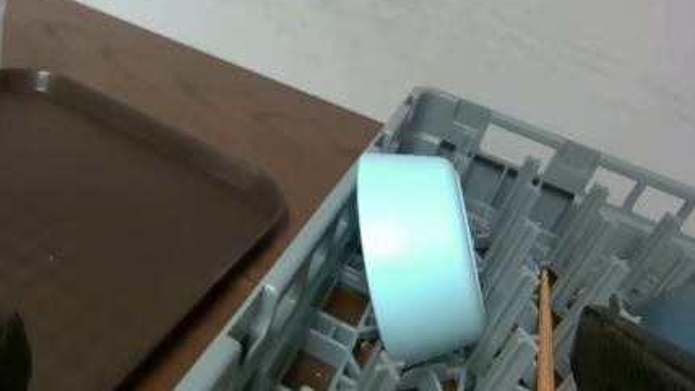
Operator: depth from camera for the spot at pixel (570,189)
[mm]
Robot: 472 mm
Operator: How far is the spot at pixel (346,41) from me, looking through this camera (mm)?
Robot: 599 mm
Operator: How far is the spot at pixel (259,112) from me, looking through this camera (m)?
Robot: 0.560 m
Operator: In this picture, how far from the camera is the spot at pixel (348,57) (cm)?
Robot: 60.8 cm
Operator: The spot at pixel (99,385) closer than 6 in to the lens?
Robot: no
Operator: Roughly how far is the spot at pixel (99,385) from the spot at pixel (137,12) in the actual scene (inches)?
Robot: 21.6 in
